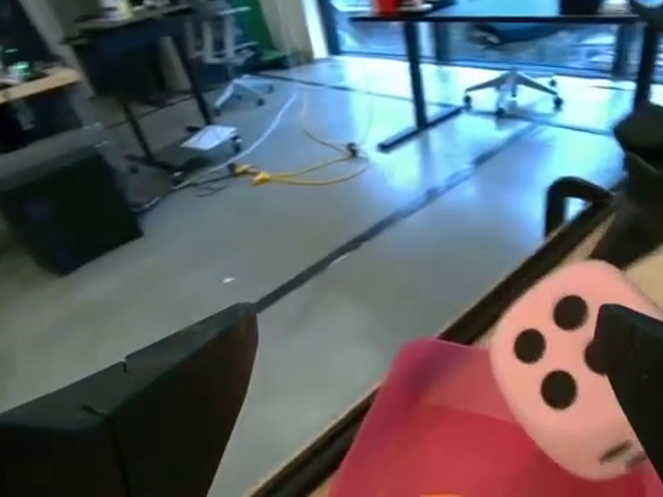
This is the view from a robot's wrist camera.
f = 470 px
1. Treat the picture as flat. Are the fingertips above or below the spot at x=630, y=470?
Above
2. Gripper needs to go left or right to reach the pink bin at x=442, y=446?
Right
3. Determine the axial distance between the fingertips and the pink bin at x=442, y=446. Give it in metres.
0.197 metres
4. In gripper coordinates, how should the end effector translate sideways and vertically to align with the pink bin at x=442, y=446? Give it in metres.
Right 0.040 metres / down 0.224 metres
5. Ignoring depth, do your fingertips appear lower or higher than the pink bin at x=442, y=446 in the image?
Higher
